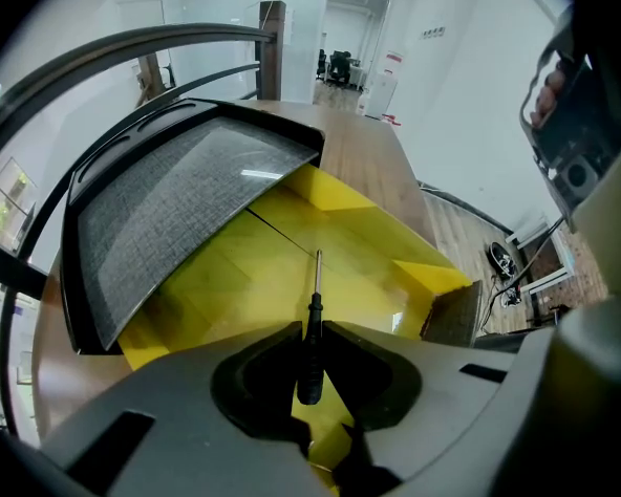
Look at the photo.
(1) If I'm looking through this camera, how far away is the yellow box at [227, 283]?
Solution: Around 12.0 cm.
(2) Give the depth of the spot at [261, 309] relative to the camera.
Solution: Around 11.6 cm.
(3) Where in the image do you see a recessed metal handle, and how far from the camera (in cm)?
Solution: I can't answer that: there isn't a recessed metal handle in the photo.
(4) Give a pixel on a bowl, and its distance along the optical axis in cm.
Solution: There isn't a bowl in this view.
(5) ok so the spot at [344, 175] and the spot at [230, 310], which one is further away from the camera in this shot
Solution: The spot at [344, 175].
